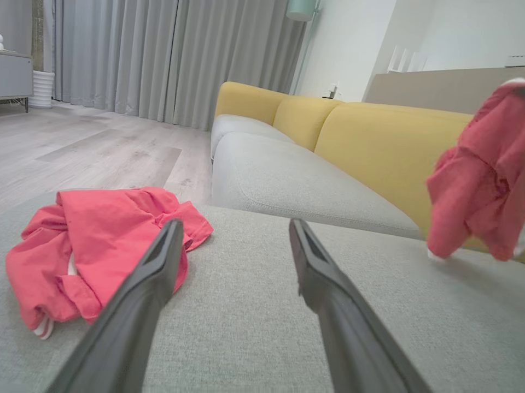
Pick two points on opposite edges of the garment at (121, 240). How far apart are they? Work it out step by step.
Physical size ≈ 20.6 cm
Endpoints: (9, 280), (199, 213)
Size in pixels = √((199 − 9)² + (280 − 213)²) = 201 px
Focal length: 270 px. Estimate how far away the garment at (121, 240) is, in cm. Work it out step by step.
Depth = focal length × physical size / size in pixels = 270 × 20.6 / 201 = 27.7 cm
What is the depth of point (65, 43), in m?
3.13
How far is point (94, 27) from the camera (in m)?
3.10
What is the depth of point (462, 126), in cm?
76.6
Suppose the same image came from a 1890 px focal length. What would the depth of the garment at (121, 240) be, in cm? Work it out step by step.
Depth = focal length × physical size / size in pixels = 1890 × 20.6 / 201 = 193.7 cm
